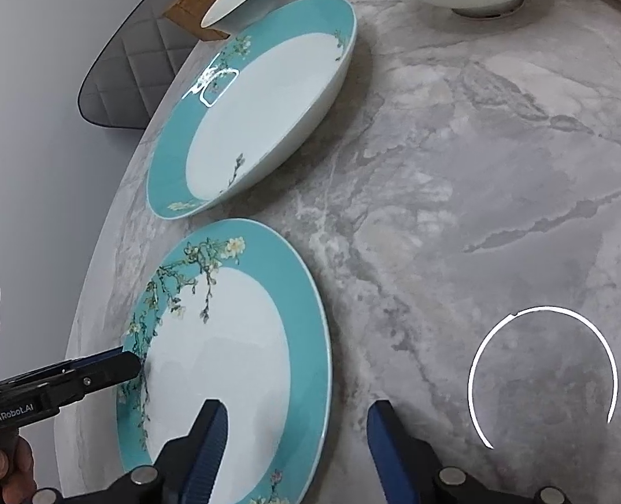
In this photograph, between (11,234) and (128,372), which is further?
(11,234)

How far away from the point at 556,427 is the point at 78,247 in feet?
3.14

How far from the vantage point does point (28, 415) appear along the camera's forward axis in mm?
148

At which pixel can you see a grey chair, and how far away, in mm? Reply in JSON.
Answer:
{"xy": [125, 84], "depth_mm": 680}

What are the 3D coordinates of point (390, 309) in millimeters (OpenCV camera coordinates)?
(31, 21, 132)

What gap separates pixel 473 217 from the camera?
12.4 cm

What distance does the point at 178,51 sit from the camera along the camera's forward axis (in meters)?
0.71

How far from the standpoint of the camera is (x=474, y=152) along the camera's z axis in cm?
13.2

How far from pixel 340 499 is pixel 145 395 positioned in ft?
0.53

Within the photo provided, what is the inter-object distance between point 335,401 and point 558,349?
0.284ft

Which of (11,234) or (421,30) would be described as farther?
(11,234)

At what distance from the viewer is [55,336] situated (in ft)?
2.30

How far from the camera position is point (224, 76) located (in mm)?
289

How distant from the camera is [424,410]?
109 millimetres

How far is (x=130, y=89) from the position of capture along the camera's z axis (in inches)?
27.13

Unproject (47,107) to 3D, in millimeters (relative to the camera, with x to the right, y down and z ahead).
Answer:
(-645, -406, 664)

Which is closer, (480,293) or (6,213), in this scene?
(480,293)
